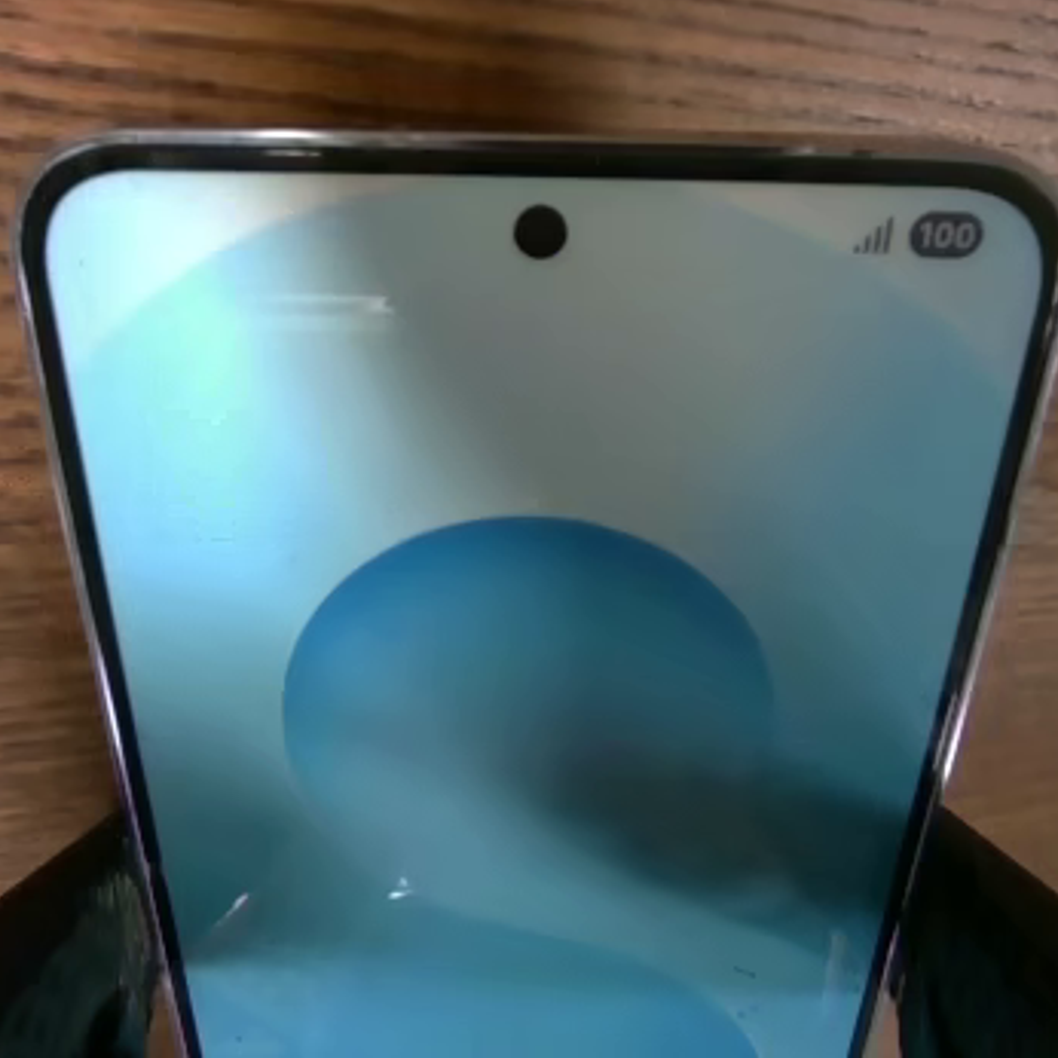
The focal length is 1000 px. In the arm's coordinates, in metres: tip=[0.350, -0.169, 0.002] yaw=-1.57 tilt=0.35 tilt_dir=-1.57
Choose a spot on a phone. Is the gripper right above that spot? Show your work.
Phone: pixel (545, 417)
Spot straight below the gripper: (520, 860)
Error right in the image ≈ -0.002 m
Error up in the image ≈ 0.049 m
Image right, in the arm's axes = (cos(yaw), sin(yaw)) = (cos(-1.57), sin(-1.57)) = (0.001, -1.000)
Image up, in the arm's axes = (-sin(yaw), cos(yaw)) = (1.000, 0.001)
Move = error right · image right + error up · image up = -0.002 · (0.001, -1.000) + 0.049 · (1.000, 0.001) = (0.049, 0.002) m
Goal = tip + move = (0.350, -0.169) + (0.049, 0.002) = (0.399, -0.167) m
Length of the move = √(0.049² + 0.002²) = 0.049 m
Lined up (within 0.02 m)? 0.049 ≥ 0.02, so no
